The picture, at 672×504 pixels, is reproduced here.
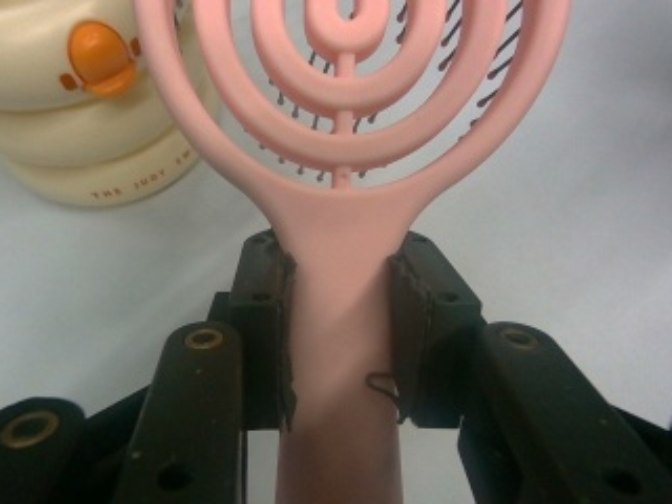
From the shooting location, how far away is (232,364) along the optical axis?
65 mm

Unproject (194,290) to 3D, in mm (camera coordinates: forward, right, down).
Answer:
(189, -61, 17)

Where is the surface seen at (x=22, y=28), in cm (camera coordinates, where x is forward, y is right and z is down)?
(11.4, -8.5, -6.0)

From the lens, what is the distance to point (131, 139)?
6.25 inches

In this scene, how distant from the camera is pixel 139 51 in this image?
0.133m

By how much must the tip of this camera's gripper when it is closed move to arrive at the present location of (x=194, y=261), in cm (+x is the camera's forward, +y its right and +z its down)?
(8.1, -6.1, -0.2)

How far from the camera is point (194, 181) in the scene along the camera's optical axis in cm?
20.8

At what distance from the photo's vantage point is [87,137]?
5.87 inches

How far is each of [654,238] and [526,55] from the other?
0.183m

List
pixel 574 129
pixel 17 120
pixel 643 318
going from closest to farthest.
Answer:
pixel 17 120
pixel 643 318
pixel 574 129

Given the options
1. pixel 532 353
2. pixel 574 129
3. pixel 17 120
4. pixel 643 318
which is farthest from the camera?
pixel 574 129

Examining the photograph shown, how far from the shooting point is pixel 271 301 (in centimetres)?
7.4

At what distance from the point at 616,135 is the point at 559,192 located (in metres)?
0.049

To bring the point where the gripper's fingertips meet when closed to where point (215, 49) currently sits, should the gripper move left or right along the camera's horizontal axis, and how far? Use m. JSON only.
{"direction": "left", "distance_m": 0.020}

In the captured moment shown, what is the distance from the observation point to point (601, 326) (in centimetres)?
20.4

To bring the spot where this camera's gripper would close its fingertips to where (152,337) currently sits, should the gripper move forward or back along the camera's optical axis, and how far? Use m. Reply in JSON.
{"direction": "forward", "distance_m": 0.067}

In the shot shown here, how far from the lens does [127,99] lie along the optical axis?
14.7 centimetres

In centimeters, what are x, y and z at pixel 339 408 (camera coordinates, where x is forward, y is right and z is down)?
(8.6, 0.0, 2.9)

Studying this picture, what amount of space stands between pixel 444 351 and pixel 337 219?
0.029 meters

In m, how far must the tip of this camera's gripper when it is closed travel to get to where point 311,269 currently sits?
0.029

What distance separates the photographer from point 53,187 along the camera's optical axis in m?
0.174

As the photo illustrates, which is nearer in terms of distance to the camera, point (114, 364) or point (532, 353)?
point (532, 353)

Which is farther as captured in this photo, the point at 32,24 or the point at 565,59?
the point at 565,59

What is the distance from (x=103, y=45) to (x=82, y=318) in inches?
4.37

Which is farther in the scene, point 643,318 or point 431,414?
point 643,318

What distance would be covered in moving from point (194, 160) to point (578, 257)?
17.8 centimetres
